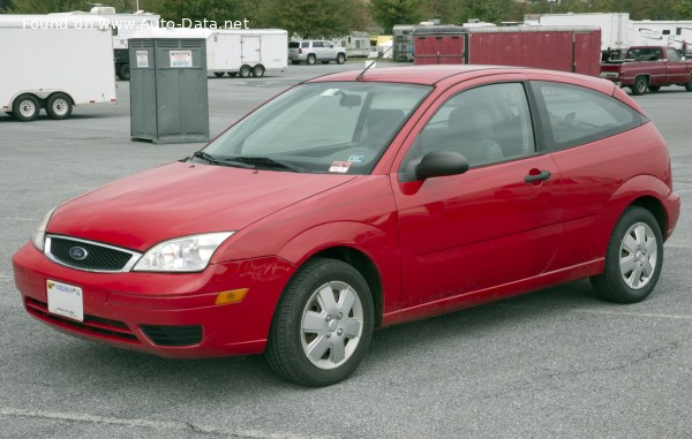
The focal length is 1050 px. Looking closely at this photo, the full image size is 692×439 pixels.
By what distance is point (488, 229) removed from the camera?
19.1 ft

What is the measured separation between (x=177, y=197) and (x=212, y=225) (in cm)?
48

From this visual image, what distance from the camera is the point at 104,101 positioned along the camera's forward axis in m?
26.6

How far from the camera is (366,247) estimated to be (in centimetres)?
520

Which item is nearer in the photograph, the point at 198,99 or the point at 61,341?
the point at 61,341

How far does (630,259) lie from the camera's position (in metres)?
6.78

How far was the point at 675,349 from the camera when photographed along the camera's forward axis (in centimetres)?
580

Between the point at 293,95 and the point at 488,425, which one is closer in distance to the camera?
the point at 488,425

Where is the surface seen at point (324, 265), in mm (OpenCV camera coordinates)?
(-102, 220, 5012)

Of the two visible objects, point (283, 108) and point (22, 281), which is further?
point (283, 108)

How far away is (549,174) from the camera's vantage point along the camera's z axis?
613cm

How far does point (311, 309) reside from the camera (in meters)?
5.05

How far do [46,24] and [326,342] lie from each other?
22.5 metres

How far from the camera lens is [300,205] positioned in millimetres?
5012

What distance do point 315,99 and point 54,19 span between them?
2117 cm

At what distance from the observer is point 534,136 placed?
623cm

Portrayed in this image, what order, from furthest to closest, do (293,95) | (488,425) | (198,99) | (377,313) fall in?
(198,99), (293,95), (377,313), (488,425)

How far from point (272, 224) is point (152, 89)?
620 inches

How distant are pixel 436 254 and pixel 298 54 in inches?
2536

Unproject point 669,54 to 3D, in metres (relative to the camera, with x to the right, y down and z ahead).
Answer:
(11.34, -5.78, 36.84)

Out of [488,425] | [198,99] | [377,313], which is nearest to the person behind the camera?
[488,425]

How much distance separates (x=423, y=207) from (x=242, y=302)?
4.00 ft

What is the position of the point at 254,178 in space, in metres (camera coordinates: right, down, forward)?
(-0.47, -0.21, 5.44)
